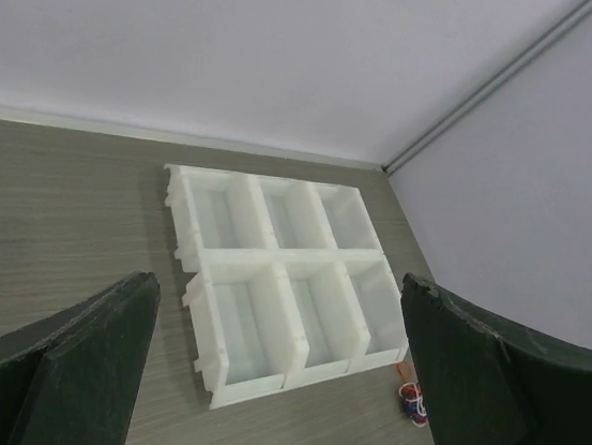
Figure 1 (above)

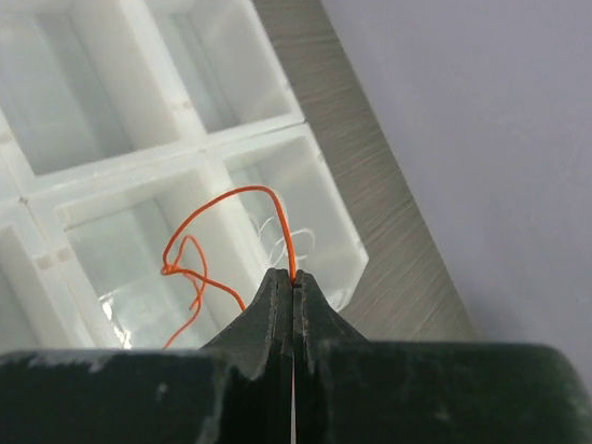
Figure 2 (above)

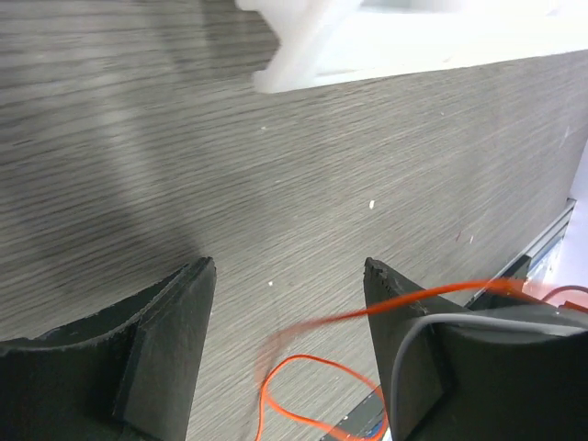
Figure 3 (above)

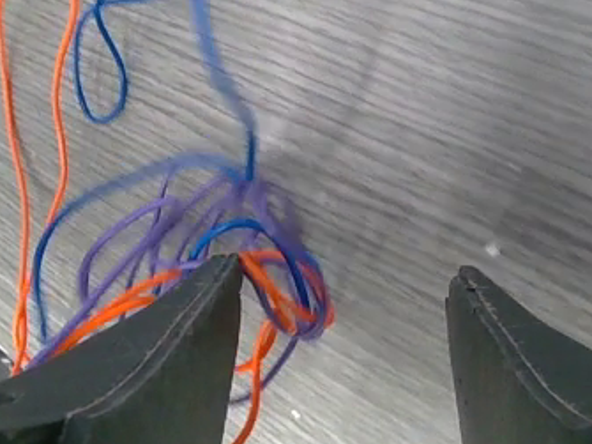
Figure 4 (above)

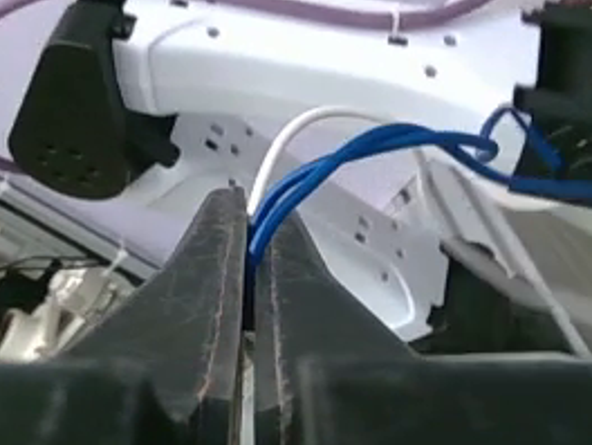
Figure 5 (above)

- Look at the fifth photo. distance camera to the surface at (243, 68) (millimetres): 357
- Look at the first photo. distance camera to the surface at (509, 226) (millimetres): 873
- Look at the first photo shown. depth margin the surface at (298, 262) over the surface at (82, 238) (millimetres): 99
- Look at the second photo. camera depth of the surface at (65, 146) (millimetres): 318
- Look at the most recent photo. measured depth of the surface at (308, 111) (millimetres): 369
